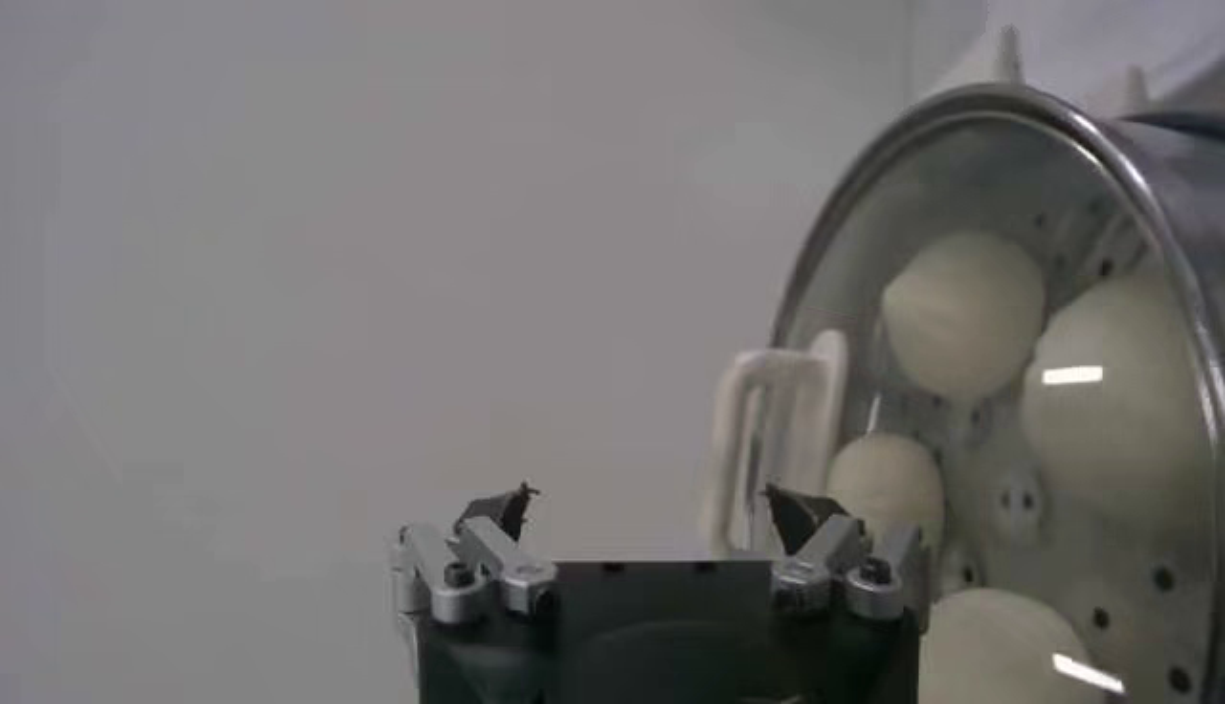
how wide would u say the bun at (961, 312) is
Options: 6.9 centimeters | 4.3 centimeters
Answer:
6.9 centimeters
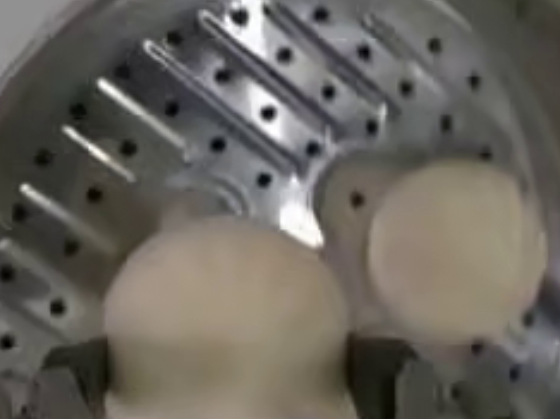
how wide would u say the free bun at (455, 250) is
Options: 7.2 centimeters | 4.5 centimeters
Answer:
7.2 centimeters
